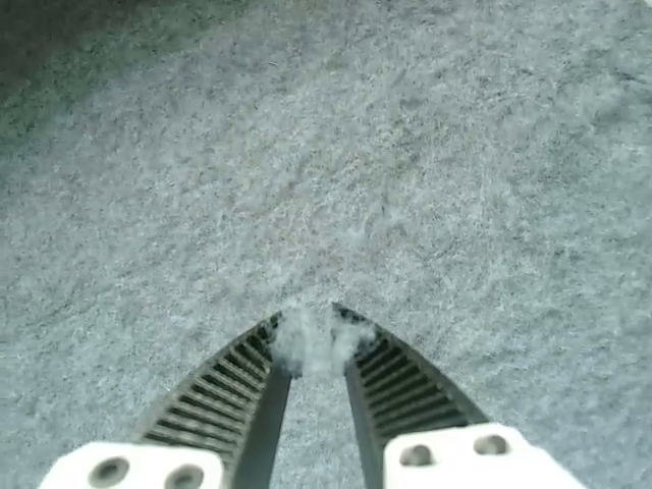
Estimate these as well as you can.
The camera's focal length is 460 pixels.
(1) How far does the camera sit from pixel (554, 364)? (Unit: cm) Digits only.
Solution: 21.3
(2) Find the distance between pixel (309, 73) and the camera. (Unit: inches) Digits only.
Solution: 11.1
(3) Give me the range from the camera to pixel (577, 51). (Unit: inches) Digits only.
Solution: 9.5
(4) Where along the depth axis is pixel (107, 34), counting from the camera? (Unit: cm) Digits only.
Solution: 32.9
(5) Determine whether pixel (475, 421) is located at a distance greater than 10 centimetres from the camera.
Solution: No
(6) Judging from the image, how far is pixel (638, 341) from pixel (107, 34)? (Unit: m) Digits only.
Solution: 0.375
